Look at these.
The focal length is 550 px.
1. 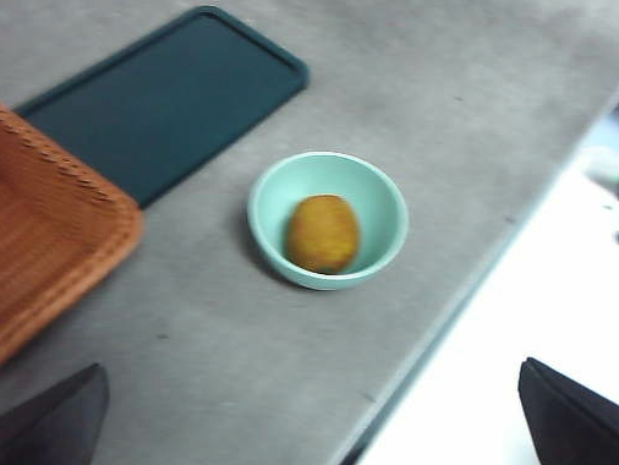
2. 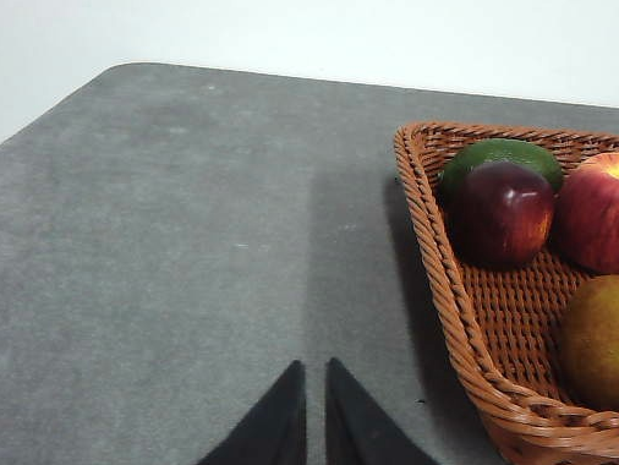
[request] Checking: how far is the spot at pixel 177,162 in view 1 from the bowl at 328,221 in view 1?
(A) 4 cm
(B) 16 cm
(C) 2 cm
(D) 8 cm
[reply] (B) 16 cm
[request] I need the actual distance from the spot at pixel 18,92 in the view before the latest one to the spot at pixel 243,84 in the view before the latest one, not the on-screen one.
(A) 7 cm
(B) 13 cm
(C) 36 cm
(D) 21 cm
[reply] (D) 21 cm
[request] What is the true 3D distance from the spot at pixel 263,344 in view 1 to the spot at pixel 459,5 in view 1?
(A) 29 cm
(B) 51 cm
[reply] (B) 51 cm
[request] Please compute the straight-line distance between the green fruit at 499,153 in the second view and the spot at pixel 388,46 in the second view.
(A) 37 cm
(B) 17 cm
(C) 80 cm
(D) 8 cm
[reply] (A) 37 cm
